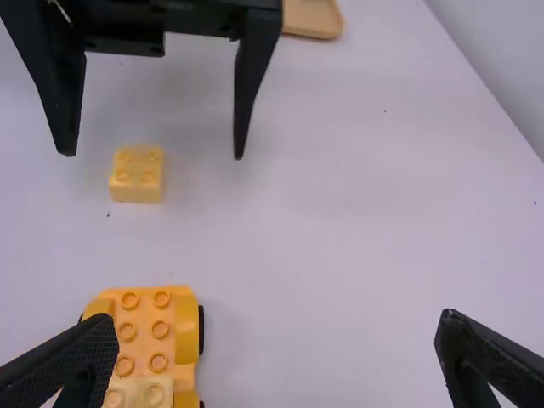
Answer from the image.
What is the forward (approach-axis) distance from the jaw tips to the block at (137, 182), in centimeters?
13.3 cm
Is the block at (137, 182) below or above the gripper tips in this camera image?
above
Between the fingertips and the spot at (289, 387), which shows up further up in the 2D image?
the fingertips
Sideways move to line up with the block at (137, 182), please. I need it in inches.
left 3.6 in
